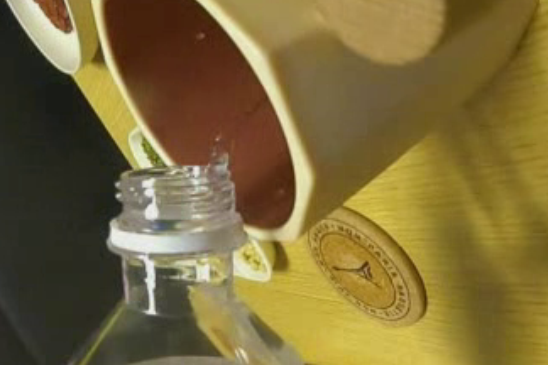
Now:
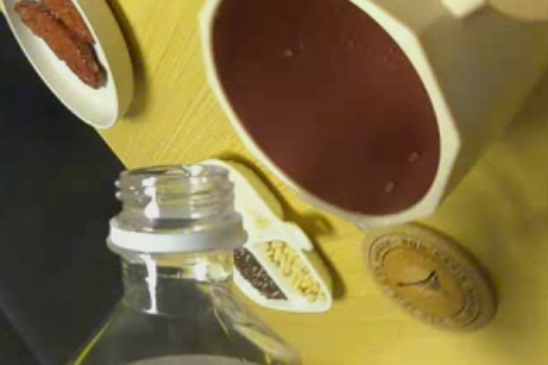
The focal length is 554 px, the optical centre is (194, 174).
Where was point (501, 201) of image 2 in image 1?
[441, 200]
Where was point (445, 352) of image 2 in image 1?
[376, 340]
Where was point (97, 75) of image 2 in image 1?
[65, 20]
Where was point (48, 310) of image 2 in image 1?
[6, 248]
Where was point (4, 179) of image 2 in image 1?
out of view
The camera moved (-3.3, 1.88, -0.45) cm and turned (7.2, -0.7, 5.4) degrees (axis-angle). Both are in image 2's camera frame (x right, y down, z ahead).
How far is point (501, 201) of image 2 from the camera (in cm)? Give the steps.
In image 1: (441, 200)
Lens distortion: too large to triangulate
Depth by eye ~ 24.5 cm
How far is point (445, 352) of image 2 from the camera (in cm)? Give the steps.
In image 1: (376, 340)
Lens distortion: too large to triangulate
Depth by eye ~ 35.0 cm
